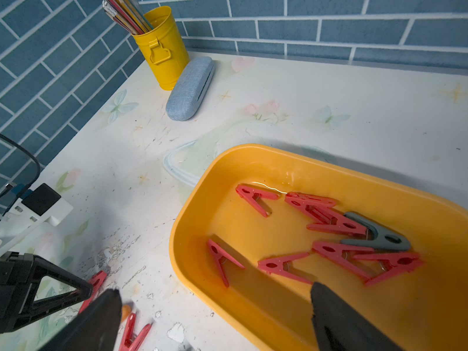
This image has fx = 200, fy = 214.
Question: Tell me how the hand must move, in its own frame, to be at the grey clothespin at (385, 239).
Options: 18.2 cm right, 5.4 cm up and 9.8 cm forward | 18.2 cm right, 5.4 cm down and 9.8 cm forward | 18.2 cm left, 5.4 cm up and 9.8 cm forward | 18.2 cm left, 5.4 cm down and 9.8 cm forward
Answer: 18.2 cm right, 5.4 cm down and 9.8 cm forward

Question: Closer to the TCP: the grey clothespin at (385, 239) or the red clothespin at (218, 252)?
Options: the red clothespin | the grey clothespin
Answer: the red clothespin

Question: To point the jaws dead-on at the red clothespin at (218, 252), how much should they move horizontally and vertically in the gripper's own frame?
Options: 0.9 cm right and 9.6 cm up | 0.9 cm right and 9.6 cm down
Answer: 0.9 cm right and 9.6 cm down

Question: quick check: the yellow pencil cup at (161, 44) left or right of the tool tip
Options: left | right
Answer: left

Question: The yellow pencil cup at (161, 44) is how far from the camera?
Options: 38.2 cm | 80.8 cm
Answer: 38.2 cm

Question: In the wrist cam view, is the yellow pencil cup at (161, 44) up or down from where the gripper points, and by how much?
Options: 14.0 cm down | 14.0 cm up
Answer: 14.0 cm up

